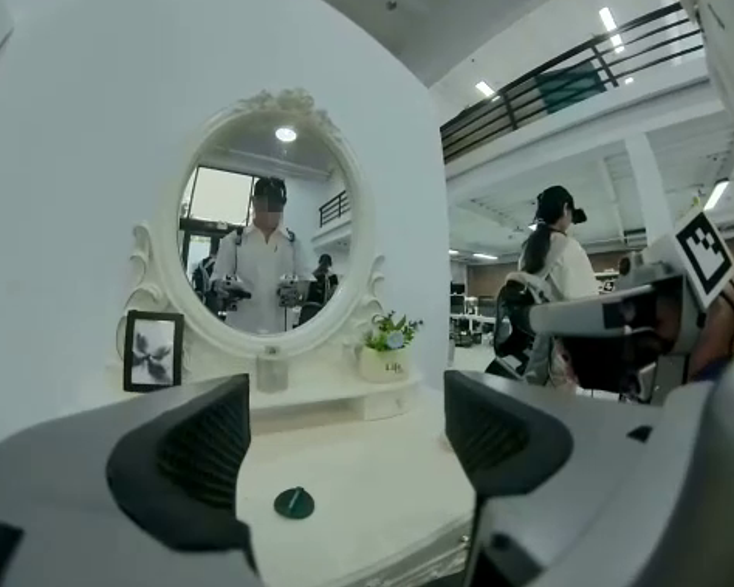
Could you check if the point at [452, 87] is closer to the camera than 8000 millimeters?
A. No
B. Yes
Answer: B. Yes
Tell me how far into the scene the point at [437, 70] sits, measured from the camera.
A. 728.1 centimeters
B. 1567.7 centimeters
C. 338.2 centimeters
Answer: C. 338.2 centimeters
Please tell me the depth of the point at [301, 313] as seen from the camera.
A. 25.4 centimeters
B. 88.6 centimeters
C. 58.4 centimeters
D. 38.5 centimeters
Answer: C. 58.4 centimeters
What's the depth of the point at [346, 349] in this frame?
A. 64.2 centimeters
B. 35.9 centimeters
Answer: A. 64.2 centimeters
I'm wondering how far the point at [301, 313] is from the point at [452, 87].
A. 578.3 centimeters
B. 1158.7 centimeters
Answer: A. 578.3 centimeters
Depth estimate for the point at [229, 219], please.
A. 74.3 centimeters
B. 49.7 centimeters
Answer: B. 49.7 centimeters
